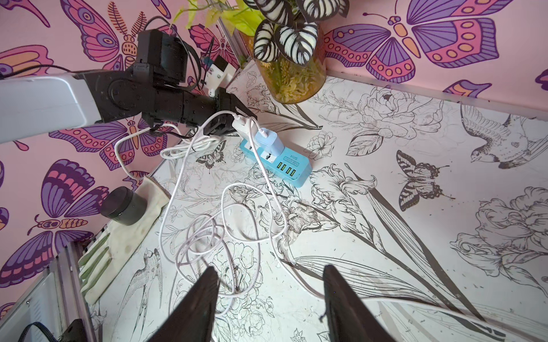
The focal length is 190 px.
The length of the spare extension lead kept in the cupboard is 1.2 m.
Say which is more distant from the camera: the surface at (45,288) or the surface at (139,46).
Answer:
The surface at (45,288).
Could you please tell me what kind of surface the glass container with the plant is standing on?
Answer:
A white surface with floral line drawings
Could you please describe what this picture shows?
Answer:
A blue power strip and a loosely looped white cable lie on a white surface with floral, bird and butterfly drawings, near a leafy plant in a glass container, black and white robotic equipment, and a pink wall with purple butterflies, with two dark gripper fingers at the bottom edge.
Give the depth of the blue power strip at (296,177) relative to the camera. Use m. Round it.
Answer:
Around 0.34 m.
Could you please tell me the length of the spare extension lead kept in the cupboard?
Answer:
1.2 m
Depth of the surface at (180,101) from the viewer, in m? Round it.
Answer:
Around 0.33 m.
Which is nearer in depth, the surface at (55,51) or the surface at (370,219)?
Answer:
The surface at (370,219).
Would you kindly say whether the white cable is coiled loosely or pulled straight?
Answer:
Mostly coiled loosely
